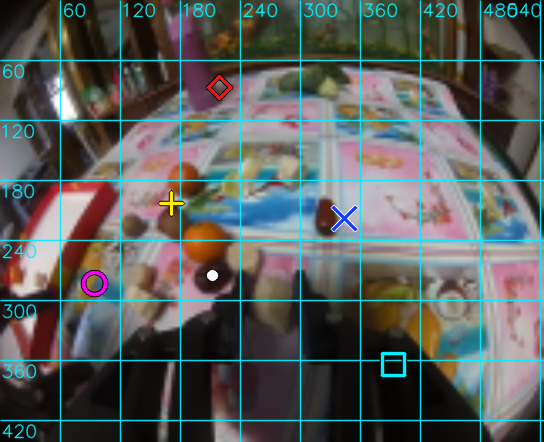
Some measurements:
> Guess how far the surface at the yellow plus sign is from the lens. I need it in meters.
Around 0.202 meters
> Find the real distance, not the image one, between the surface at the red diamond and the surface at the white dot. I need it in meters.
Around 0.505 meters
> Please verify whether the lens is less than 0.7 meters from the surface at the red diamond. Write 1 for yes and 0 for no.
1
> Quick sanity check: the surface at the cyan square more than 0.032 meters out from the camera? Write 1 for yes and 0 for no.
1
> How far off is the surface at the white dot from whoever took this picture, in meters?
Around 0.127 meters
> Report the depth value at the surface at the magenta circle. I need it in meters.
Around 0.150 meters
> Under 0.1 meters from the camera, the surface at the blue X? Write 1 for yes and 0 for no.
0
